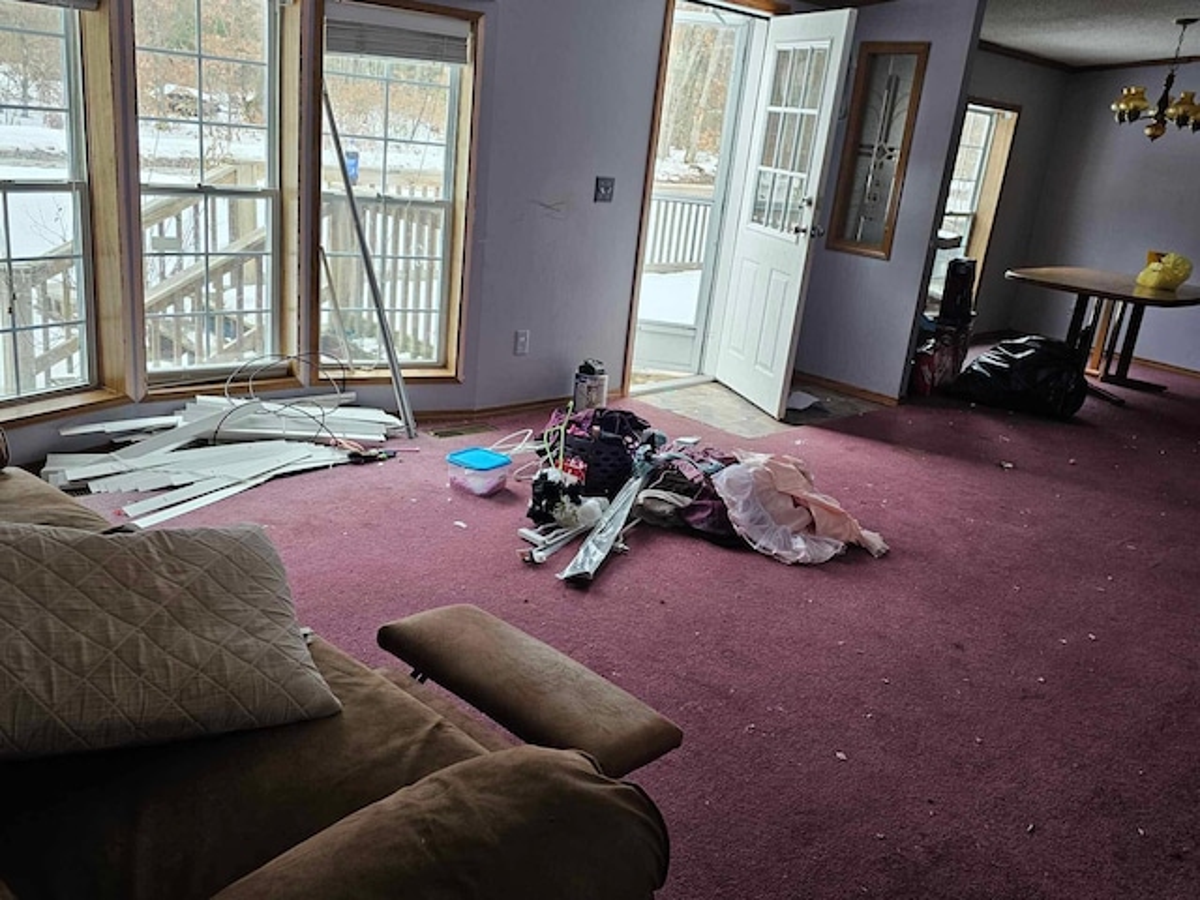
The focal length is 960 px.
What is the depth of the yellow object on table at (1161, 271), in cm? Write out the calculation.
Edges: (1139, 272), (1192, 272)
Actual size ≈ 32.7 cm
Size in pixels = 1192 - 1139 = 53 px
Depth = focal length × actual size / size in pixels = 960 × 32.7 / 53 = 592.3 cm
